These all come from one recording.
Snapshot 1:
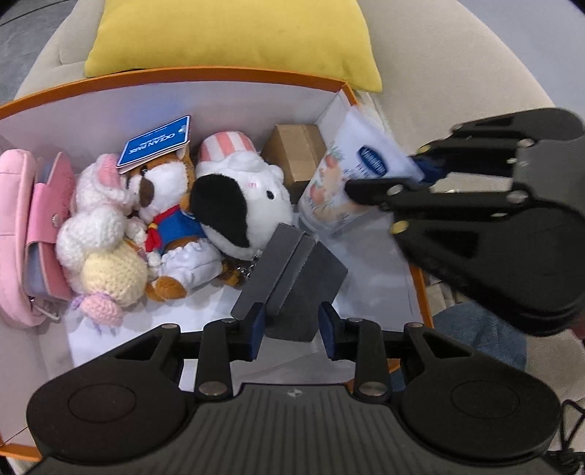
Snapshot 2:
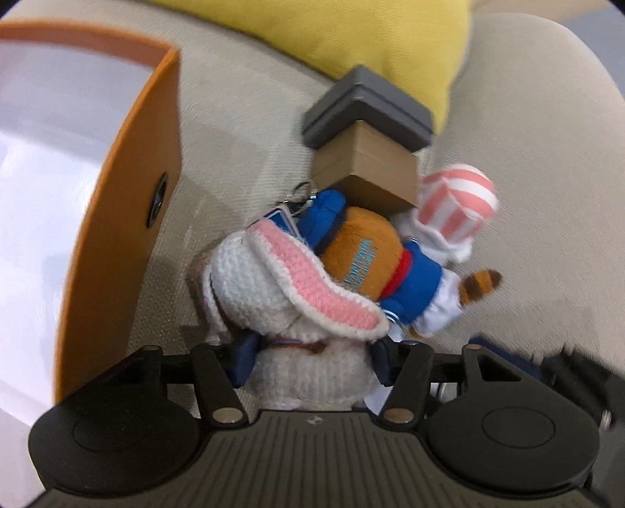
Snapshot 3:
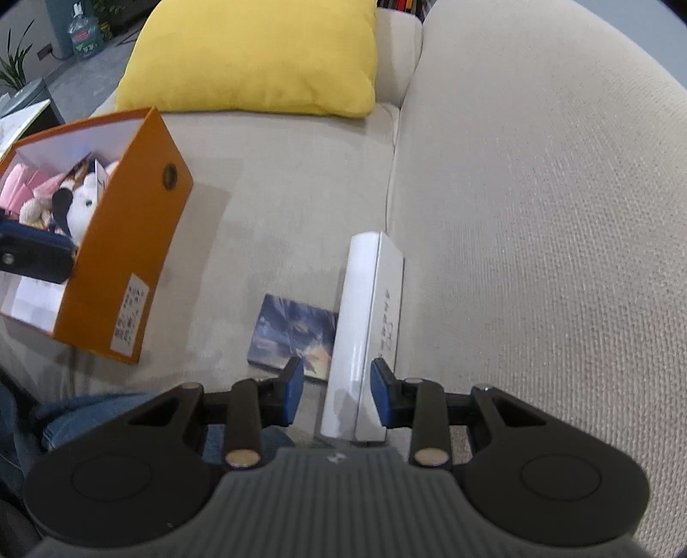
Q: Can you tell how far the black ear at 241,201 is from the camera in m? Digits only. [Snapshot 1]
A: 0.156
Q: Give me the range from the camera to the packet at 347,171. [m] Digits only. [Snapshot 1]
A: 0.148
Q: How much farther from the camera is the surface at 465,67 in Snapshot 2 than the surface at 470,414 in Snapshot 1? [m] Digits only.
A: 0.267
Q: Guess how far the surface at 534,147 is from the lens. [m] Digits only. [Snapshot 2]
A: 0.247
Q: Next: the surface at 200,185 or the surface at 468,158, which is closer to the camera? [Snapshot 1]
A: surface at 468,158
